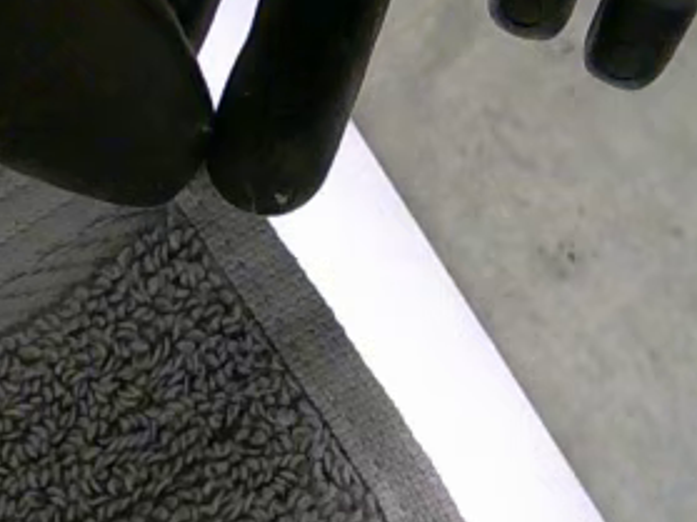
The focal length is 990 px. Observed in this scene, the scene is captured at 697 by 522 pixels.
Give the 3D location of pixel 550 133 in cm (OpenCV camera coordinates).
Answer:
(13.2, -8.4, 67.1)

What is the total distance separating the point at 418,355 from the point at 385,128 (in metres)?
0.195

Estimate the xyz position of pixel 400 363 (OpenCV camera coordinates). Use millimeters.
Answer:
(30, 62, 597)

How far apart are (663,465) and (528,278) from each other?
147 millimetres

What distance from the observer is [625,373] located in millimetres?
650

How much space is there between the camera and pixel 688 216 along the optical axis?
62.8cm

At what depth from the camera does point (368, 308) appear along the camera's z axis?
1.984 feet

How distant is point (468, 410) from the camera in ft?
2.036

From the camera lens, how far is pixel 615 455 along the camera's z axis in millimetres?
654

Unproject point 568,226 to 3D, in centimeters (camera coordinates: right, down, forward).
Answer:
(14.3, -2.3, 66.7)

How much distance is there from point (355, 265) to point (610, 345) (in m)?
0.175

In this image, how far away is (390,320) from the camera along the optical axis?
61.5cm

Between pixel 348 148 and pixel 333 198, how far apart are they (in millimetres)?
75

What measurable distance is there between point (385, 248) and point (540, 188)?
0.111m

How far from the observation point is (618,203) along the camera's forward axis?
649 mm

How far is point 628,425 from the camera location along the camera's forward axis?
650 millimetres

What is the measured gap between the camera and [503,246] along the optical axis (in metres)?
0.689
